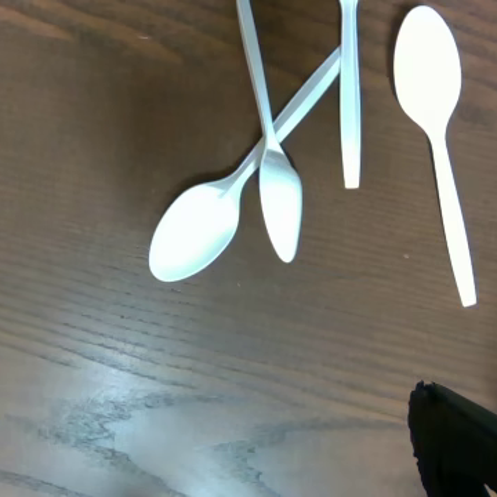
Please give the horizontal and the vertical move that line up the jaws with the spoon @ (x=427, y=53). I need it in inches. right: 5.0 inches; up: 2.4 inches
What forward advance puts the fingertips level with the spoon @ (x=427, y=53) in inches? about 7.6 inches
